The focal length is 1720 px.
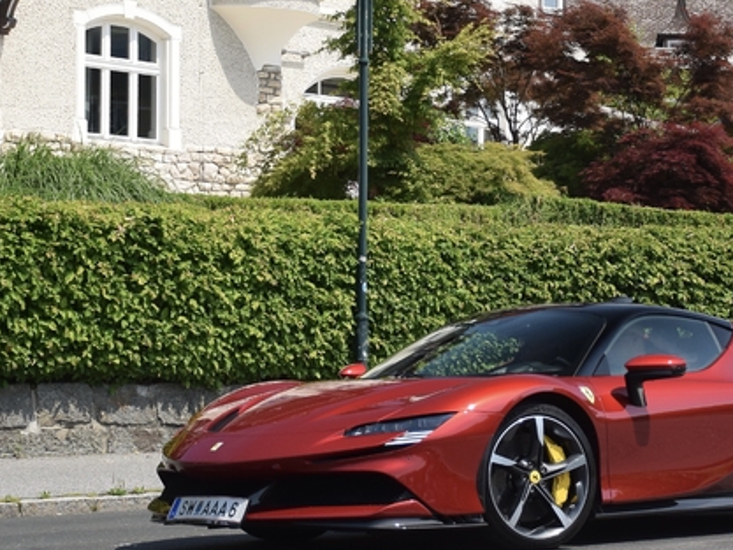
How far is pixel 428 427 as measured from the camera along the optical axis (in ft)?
27.7

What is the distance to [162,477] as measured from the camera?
29.9 feet

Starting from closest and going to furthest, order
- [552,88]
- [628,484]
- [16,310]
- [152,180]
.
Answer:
[628,484]
[16,310]
[152,180]
[552,88]

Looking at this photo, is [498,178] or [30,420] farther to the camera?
[498,178]

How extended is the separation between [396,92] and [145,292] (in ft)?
34.3

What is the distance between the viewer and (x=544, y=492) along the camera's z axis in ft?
28.8

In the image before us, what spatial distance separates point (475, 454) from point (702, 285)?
12.8m

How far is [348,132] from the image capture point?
25.9m

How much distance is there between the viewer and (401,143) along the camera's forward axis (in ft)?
87.3

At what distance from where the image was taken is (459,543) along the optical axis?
9.31 metres

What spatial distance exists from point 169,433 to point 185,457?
310 inches

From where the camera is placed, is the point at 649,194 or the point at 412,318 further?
the point at 649,194

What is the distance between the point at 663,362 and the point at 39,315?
26.0ft

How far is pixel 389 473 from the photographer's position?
824 cm

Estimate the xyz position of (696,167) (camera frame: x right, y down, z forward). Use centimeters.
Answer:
(591, -192, 3053)

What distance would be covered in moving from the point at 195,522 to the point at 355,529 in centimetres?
90

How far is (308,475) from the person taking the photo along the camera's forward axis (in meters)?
8.36

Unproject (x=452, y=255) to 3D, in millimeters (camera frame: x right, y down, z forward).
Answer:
(931, -209, 18540)

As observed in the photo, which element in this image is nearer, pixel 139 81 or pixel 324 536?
pixel 324 536

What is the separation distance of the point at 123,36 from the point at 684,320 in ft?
72.0

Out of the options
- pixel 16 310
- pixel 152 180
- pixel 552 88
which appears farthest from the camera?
pixel 552 88

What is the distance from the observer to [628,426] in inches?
361

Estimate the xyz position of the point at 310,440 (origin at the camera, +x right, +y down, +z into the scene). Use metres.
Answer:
(-0.27, 0.81, 8.40)
